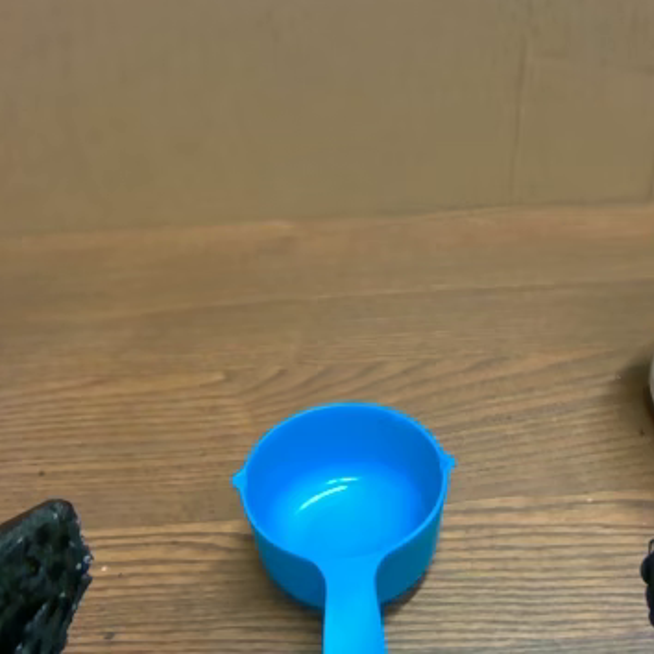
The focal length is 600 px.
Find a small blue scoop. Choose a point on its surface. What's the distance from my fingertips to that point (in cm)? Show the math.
Where the fingertips would meet: at (373, 535), depth: about 9.5 cm
Small blue scoop: at (342, 477), depth: about 30.6 cm
Ahead = object depth - fingertip depth = 30.6 - 9.5 = 21.1 cm
Right of the fingertips: about -1.8 cm
Down from the fingertips: about 4.5 cm
Distance = sqrt(ahead^2 + right^2 + down^2) = sqrt(21.1^2 + (-1.8)^2 + 4.5^2) = 21.6 cm
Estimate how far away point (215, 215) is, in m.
0.611
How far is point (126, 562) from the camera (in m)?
0.276
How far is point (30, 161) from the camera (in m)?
0.573
